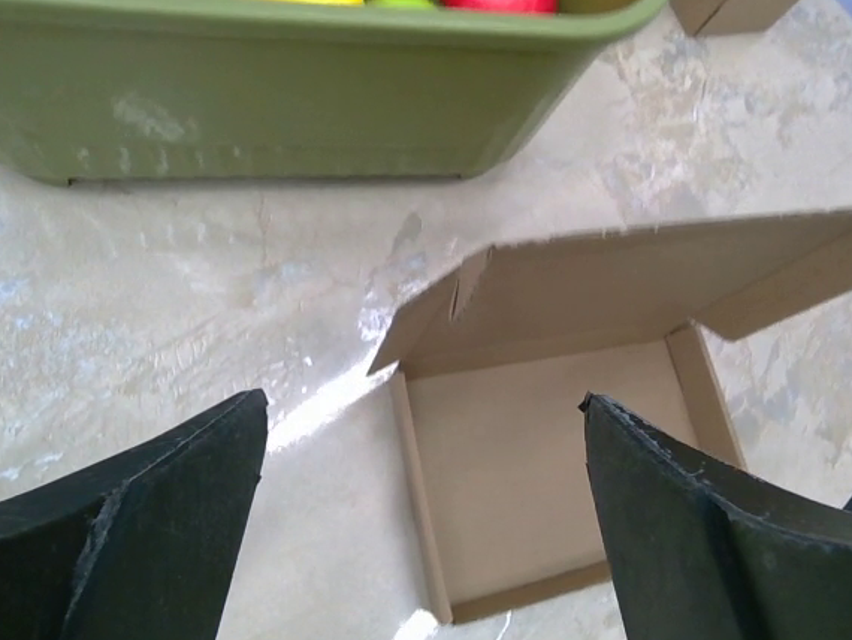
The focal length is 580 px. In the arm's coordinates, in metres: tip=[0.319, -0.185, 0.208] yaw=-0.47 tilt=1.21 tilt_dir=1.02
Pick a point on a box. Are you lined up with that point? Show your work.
Box: pixel (537, 325)
Where the gripper would land if lowered vertically: (357, 471)
Gap right in the picture ≈ 0.083 m
Gap up in the picture ≈ 0.070 m
Picture right, in the arm's axes = (cos(yaw), sin(yaw)) = (cos(-0.47), sin(-0.47)) = (0.892, -0.453)
Picture up, in the arm's axes = (-sin(yaw), cos(yaw)) = (0.453, 0.892)
Move = gap right · picture right + gap up · picture up = 0.083 · (0.892, -0.453) + 0.070 · (0.453, 0.892) = (0.106, 0.025) m
Target = tip + move = (0.319, -0.185) + (0.106, 0.025) = (0.425, -0.160) m
Distance to move = √(0.106² + 0.025²) = 0.109 m
Lined up (within 0.02 m)? 0.109 ≥ 0.02, so no
